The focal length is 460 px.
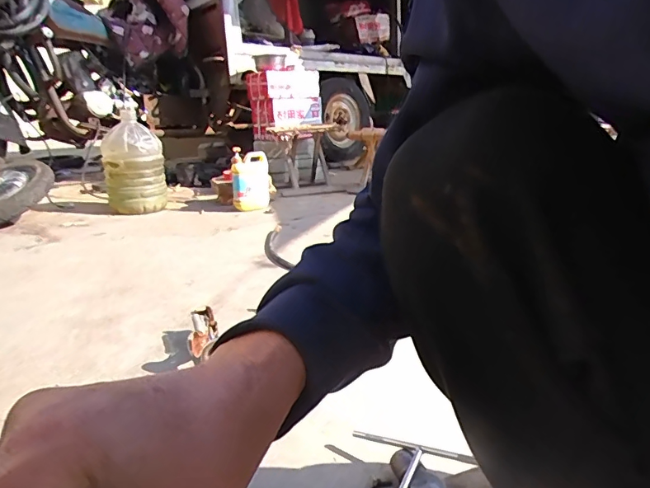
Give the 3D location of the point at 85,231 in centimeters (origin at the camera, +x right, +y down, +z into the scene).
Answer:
(-77.1, -4.1, 147.4)

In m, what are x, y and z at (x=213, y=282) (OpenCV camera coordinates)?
(-0.275, 0.094, 1.128)

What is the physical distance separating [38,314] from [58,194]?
112.1cm

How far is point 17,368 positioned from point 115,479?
79.4 cm

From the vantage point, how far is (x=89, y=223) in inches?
60.85

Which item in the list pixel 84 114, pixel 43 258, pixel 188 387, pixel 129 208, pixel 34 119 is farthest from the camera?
pixel 84 114

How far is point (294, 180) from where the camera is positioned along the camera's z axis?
7.270 ft

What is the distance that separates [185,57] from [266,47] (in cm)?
43.3

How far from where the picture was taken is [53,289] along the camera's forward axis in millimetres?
1066

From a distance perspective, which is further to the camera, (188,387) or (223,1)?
(223,1)

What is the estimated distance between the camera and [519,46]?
22.4cm

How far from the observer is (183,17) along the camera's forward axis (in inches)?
98.44

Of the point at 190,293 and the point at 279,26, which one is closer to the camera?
the point at 190,293

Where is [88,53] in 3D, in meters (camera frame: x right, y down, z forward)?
(-1.233, -0.992, 2.388)

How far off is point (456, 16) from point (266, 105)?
6.737 feet

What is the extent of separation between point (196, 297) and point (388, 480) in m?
0.645

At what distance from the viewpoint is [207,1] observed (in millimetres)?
2332

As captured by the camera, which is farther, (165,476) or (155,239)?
(155,239)

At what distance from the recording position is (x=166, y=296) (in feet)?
3.458

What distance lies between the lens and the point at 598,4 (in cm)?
16.1

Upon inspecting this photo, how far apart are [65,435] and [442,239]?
17.2cm

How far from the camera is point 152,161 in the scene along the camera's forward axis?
1.721 meters

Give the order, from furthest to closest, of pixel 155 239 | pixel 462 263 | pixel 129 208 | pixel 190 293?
1. pixel 129 208
2. pixel 155 239
3. pixel 190 293
4. pixel 462 263
